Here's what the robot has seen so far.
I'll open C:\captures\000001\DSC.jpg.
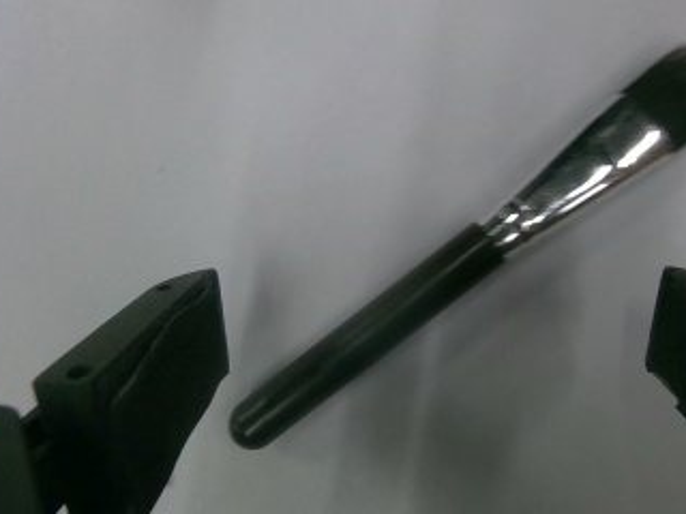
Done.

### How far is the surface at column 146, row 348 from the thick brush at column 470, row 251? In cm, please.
Somewhere around 6.7 centimetres.

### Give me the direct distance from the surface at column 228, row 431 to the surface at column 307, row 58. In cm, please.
Just about 9.4 centimetres.

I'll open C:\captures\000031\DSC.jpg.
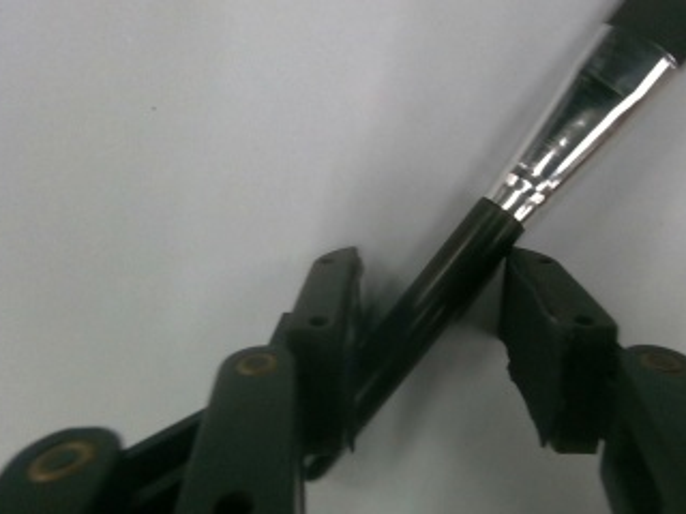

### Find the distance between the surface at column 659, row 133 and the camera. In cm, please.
Roughly 9.7 centimetres.

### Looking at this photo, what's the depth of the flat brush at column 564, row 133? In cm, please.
That's 9.5 centimetres.

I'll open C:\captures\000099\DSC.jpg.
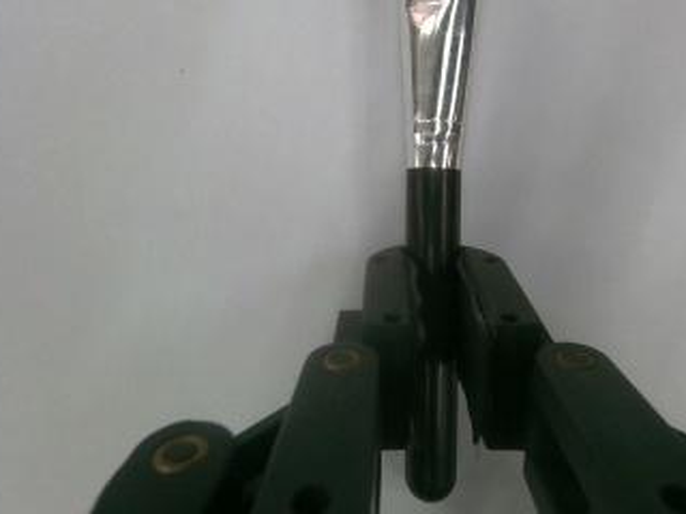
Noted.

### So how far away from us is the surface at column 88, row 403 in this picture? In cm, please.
Estimated at 11.4 centimetres.

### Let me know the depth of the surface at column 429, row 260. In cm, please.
Maybe 8.7 centimetres.

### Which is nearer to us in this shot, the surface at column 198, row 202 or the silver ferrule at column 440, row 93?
The silver ferrule at column 440, row 93 is closer.

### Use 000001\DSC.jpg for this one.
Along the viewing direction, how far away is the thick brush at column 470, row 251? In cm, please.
I'd say 10.2 centimetres.

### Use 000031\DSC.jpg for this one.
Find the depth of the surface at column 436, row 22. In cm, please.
The surface at column 436, row 22 sits about 10.0 centimetres away.

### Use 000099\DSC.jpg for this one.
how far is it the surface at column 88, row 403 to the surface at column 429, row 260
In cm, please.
Best guess: 8.7 centimetres.

